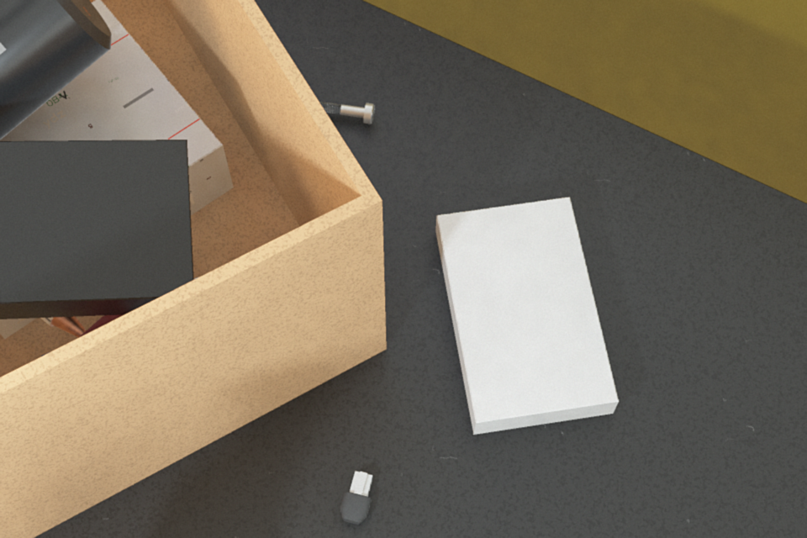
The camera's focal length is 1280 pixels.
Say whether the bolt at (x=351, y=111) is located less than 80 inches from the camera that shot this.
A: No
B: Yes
B
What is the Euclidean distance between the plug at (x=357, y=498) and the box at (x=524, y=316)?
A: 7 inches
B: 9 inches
A
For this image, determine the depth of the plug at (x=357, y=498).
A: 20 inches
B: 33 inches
B
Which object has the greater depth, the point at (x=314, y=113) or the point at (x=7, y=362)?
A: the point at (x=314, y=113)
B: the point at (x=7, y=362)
B
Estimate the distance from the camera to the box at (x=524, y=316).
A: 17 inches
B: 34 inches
B
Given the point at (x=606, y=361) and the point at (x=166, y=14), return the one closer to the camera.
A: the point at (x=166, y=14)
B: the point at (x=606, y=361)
B
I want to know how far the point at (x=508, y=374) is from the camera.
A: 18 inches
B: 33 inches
B
